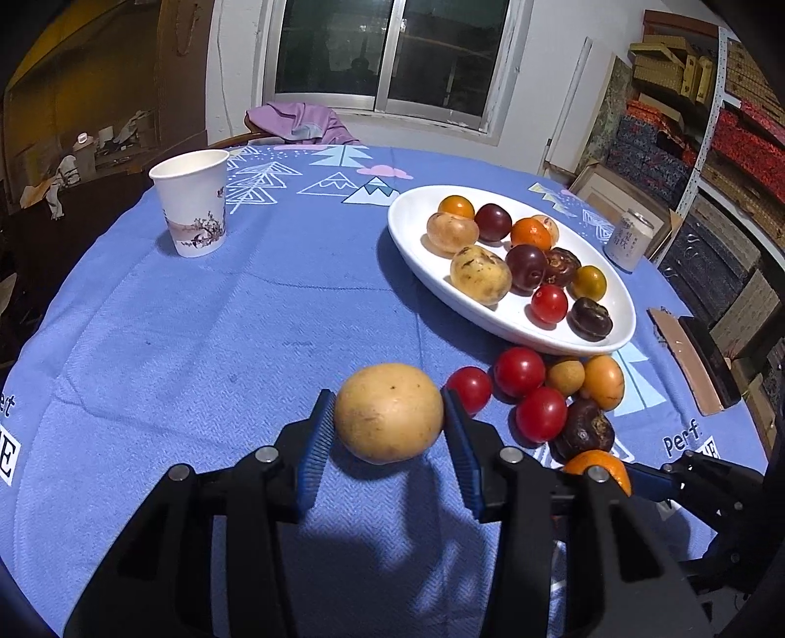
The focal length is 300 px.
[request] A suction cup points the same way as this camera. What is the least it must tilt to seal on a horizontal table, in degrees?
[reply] 46°
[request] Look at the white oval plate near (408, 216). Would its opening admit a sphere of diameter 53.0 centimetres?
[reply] no
